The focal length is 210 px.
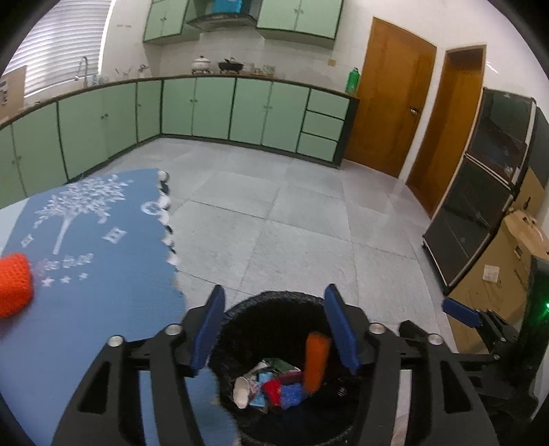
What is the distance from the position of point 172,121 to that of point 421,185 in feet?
10.24

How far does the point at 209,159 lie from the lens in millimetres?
1686

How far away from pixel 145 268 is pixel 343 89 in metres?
2.56

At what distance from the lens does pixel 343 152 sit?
1.88 meters

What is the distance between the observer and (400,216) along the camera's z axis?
1.51 m

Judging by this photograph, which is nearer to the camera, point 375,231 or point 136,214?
point 136,214

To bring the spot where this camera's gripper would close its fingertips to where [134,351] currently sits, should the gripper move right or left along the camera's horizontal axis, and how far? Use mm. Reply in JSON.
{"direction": "left", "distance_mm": 57}

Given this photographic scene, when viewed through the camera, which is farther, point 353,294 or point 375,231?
point 375,231

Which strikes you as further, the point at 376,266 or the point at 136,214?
the point at 376,266

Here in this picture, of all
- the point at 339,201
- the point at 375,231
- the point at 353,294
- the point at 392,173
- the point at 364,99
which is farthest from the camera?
the point at 392,173

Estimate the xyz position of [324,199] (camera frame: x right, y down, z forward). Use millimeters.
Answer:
(347, -242, 1439)

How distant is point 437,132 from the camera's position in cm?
175.8

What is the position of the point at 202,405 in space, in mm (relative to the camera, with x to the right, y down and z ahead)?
(-50, 120, 104)

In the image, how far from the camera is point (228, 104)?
70.07 inches

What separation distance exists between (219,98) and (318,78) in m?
1.13

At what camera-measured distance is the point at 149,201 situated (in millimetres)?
253

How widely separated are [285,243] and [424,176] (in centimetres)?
227.0

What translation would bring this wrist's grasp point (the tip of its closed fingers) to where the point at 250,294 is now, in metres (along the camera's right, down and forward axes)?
(-0.088, 0.195, 0.632)

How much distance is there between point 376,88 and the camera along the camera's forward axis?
179.0 centimetres

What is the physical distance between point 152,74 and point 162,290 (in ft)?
10.33

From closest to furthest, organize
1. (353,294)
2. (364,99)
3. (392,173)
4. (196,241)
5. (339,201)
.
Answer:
1. (353,294)
2. (196,241)
3. (339,201)
4. (364,99)
5. (392,173)

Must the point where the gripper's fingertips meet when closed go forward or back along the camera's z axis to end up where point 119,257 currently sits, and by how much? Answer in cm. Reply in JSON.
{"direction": "forward", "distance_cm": 4.7}

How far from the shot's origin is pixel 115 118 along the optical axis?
50.88 inches

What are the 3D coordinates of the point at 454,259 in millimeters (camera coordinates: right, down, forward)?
(1013, 148, 852)

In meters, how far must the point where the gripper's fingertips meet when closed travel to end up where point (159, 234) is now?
0.16

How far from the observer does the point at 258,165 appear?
1.70m

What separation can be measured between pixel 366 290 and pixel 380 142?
2106 millimetres
